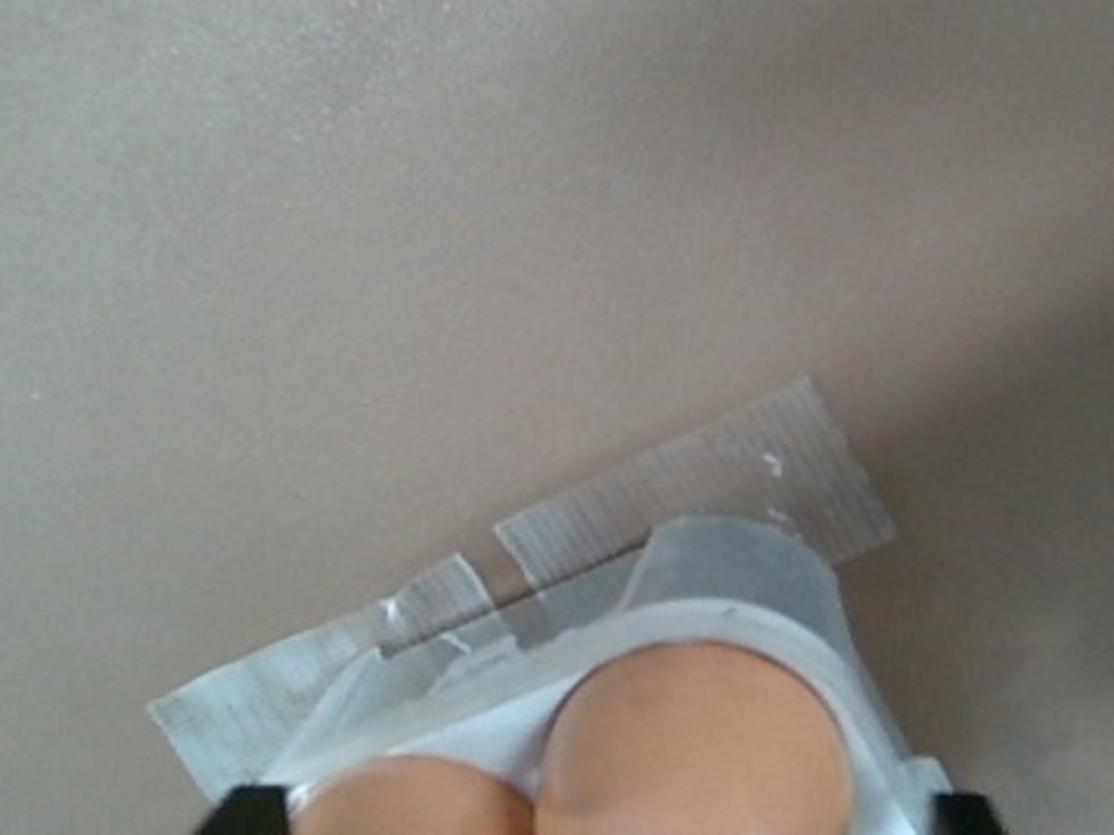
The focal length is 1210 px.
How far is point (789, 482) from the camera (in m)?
0.187
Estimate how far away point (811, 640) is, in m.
0.159
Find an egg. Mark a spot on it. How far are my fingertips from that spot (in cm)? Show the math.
Where the fingertips would meet: pixel (620, 830), depth ≈ 16.4 cm
Egg: pixel (696, 768), depth ≈ 14.3 cm
Ahead = object depth − fingertip depth = 14.3 − 16.4 = -2.1 cm
Right of the fingertips ≈ 1.0 cm
Down from the fingertips ≈ -1.5 cm
Straight-line distance = √(ahead² + right² + down²) = √((-2.1)² + 1.0² + (-1.5)²) = 2.8 cm
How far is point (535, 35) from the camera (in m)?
0.167
